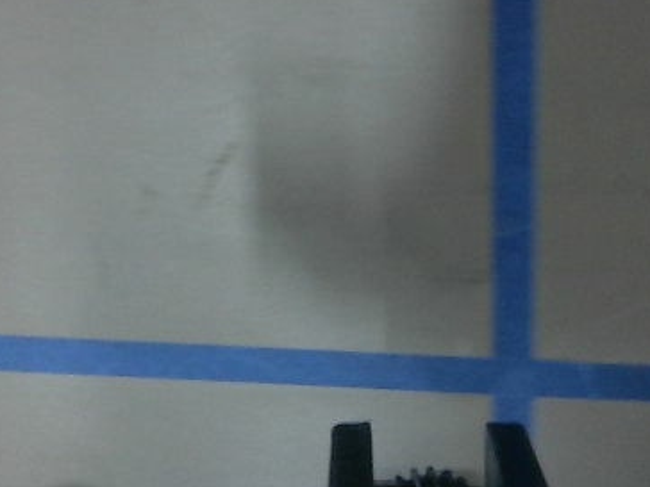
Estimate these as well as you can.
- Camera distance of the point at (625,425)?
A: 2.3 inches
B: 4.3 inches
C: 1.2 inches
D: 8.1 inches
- D
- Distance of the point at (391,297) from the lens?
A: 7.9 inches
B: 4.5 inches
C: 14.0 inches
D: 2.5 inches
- A
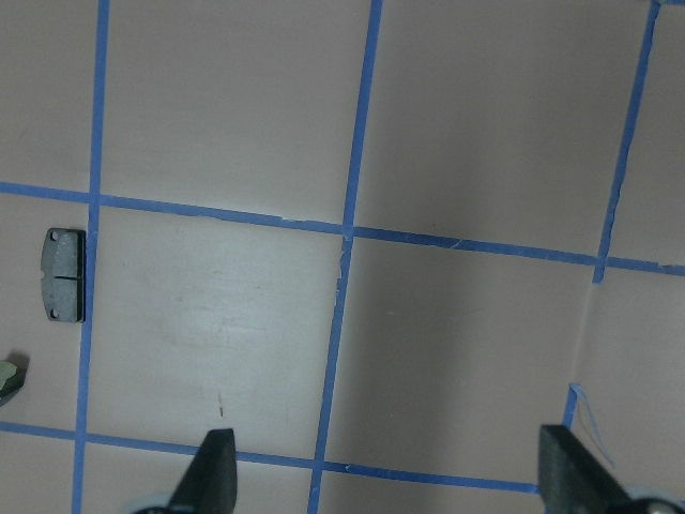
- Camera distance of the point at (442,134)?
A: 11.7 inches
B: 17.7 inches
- B
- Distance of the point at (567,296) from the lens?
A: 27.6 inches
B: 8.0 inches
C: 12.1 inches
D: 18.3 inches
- D
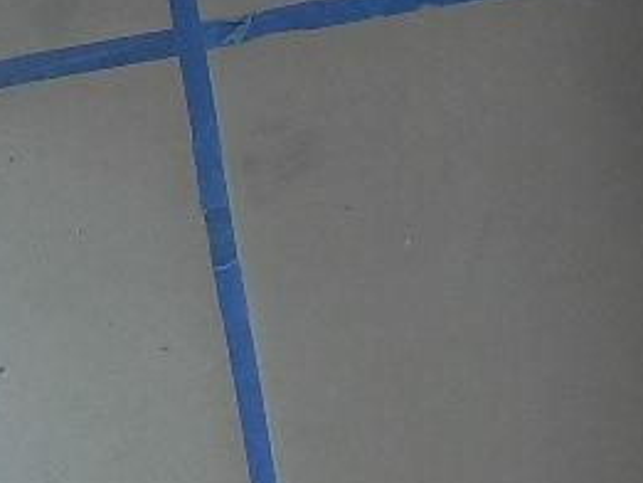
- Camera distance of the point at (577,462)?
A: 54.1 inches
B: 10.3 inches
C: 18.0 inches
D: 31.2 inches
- C
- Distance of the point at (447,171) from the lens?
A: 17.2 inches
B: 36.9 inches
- A
